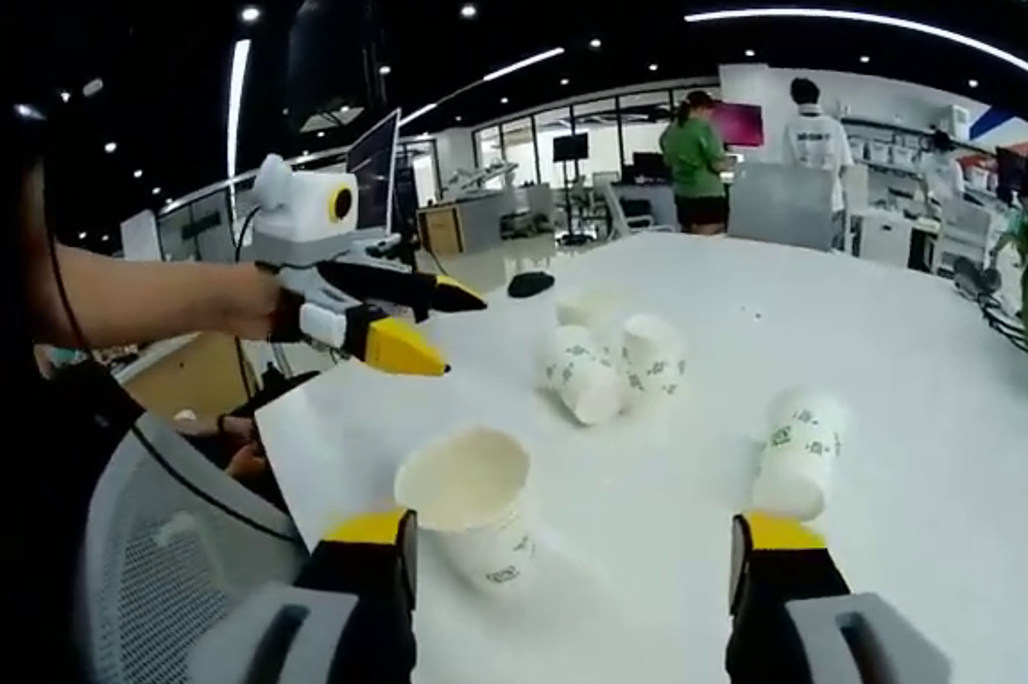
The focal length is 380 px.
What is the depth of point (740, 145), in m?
2.563
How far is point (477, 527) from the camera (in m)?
0.149
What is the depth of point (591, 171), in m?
5.405
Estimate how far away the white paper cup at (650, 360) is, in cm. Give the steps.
True span ≈ 5.8 cm
Edges: (622, 360), (685, 360)
Span in pixels = 685 - 622 = 63 px
Distance = focal length · true span / span in pixels = 380 · 5.8 / 63 = 35.0 cm
